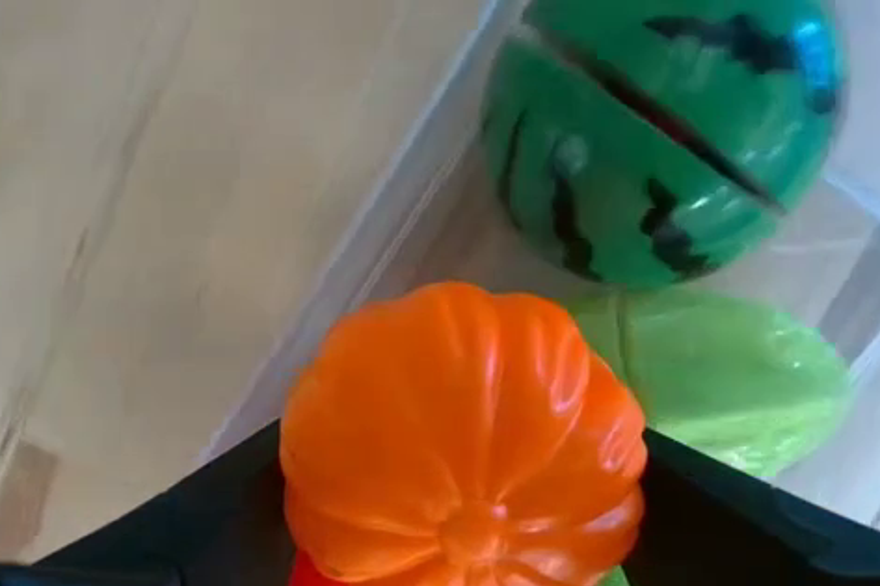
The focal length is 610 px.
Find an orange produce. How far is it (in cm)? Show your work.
Position in the image: (458, 456)
Edges: (340, 583), (583, 339)
Size in the image = √((583 - 340)² + (583 - 339)²) = 344 px
Actual size ≈ 4.5 cm
Distance from the camera = focal length × actual size / size in the image = 610 × 4.5 / 344 = 8.0 cm
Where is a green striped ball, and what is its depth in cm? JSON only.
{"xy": [668, 129], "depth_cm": 9.7}
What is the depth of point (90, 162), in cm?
14.9
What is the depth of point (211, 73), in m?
0.14
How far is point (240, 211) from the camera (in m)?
0.15
